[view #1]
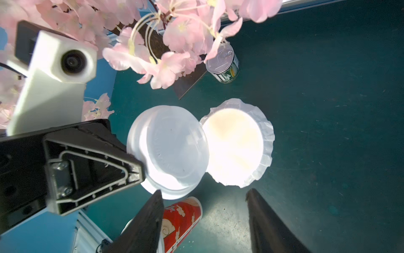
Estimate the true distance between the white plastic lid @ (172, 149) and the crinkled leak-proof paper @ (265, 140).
I get 11.6 cm.
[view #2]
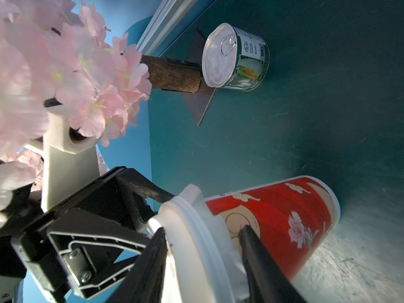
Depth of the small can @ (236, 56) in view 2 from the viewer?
I'd estimate 20.6 cm.
